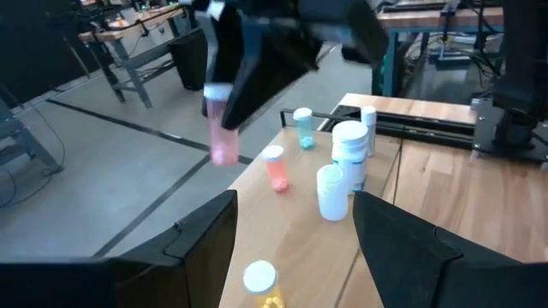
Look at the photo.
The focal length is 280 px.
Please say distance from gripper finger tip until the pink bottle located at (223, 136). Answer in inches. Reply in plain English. The fingertips are 4.9 inches from the pink bottle located at (223, 136).
